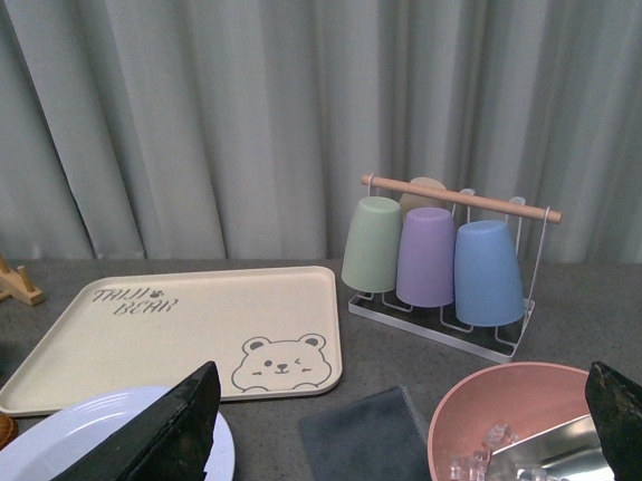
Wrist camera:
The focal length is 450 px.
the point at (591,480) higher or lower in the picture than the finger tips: Lower.
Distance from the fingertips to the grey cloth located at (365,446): 35.8 cm.
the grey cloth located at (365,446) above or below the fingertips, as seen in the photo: Below.
